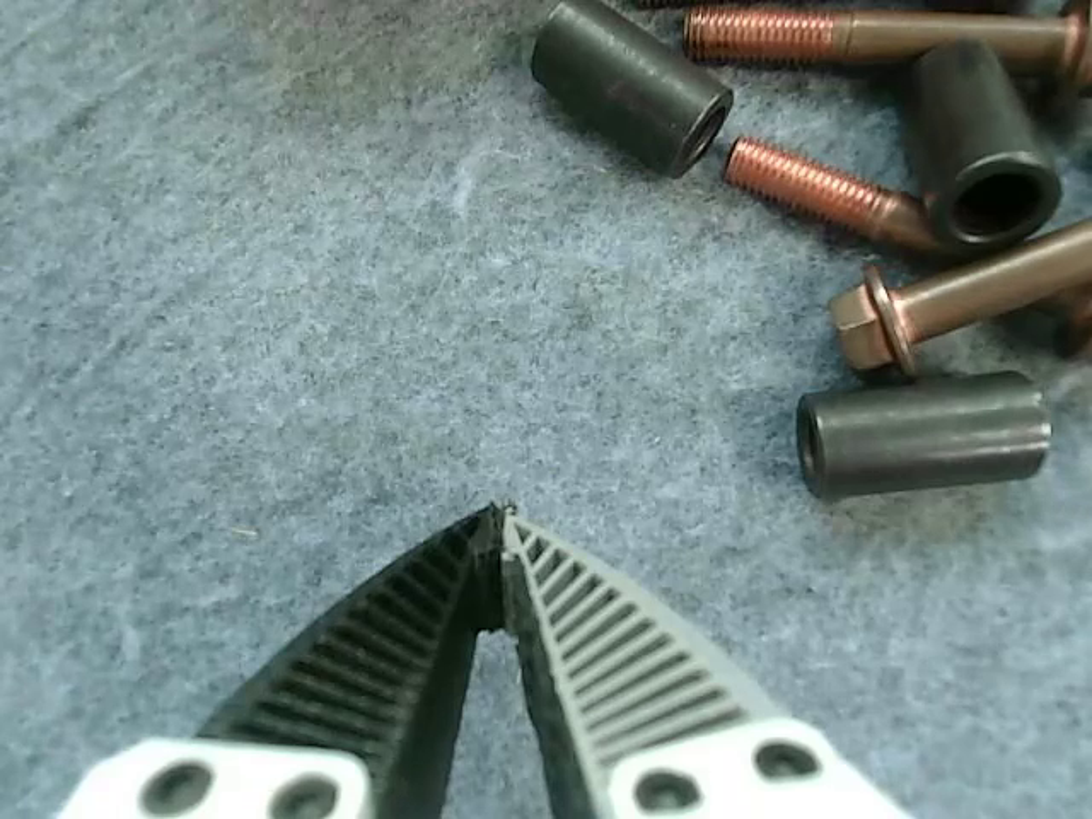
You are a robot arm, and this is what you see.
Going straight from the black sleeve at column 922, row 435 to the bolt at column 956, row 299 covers 2.3 centimeters.
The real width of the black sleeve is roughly 1.7 centimeters.
